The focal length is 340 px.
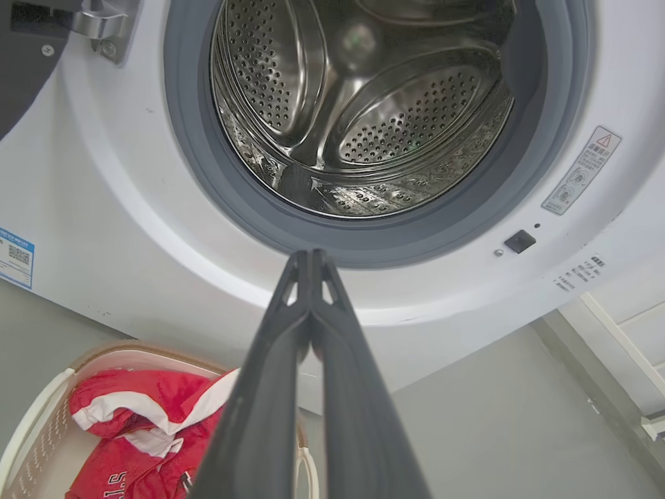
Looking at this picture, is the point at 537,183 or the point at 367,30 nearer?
the point at 537,183

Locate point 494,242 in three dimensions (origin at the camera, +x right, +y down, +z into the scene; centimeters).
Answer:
(17.0, -0.7, 36.2)

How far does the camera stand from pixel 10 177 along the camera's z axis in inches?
13.00

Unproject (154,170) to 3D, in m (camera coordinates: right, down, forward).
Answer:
(-0.180, -0.080, 0.334)

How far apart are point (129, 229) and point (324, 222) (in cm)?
22.3

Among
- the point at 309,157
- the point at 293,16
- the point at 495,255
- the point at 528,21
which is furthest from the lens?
the point at 309,157

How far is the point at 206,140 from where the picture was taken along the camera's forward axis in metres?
0.313

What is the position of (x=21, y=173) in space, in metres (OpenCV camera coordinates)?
(-0.321, -0.078, 0.325)

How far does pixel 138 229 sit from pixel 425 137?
1.829 ft

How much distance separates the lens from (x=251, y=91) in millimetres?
651

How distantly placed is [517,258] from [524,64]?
0.189 metres

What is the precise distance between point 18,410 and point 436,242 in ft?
1.776

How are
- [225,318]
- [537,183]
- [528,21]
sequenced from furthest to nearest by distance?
1. [225,318]
2. [537,183]
3. [528,21]

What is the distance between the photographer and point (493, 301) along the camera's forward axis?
0.388 m

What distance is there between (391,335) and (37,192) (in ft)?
1.431

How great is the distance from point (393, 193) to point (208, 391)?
0.471 meters

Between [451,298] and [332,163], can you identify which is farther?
[332,163]

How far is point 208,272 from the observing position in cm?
40.5

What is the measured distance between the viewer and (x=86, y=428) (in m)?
0.344

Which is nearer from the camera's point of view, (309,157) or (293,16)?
(293,16)

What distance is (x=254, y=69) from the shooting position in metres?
0.626

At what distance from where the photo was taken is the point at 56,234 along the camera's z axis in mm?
377

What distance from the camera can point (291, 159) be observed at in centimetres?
72.2
